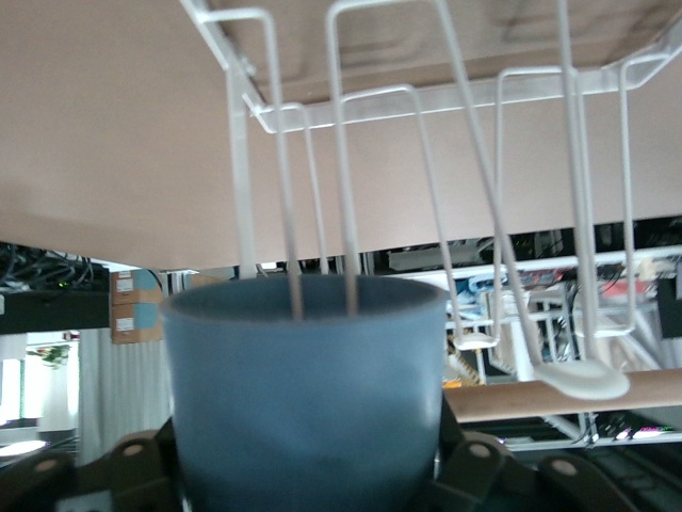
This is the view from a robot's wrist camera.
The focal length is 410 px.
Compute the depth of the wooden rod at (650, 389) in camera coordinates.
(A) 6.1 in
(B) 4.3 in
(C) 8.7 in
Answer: A
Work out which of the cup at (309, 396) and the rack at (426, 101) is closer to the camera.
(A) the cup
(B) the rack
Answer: A
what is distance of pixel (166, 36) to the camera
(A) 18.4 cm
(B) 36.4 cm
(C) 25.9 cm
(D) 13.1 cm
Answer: A
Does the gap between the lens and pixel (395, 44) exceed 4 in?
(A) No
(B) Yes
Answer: B
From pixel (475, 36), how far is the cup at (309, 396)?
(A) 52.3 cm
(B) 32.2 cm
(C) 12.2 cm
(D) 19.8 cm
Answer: D
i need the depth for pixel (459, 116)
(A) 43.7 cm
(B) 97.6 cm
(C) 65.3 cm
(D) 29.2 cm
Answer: D
